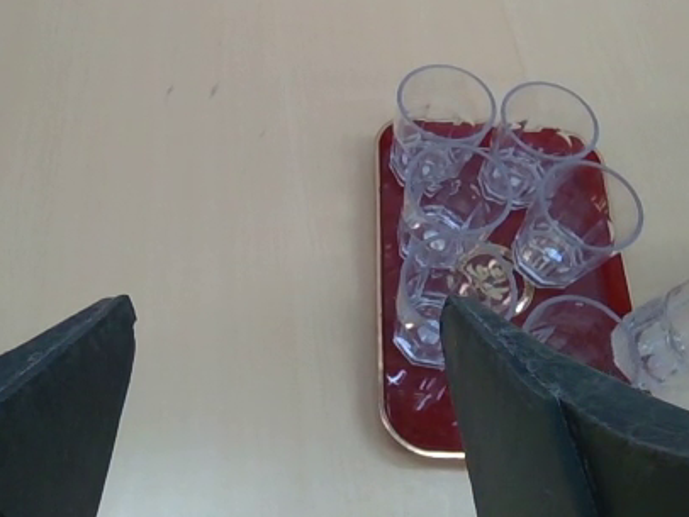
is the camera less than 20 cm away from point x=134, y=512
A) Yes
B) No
B)
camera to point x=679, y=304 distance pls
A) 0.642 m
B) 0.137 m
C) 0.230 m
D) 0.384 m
D)
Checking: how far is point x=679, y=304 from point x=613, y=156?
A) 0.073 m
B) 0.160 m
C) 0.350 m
B)
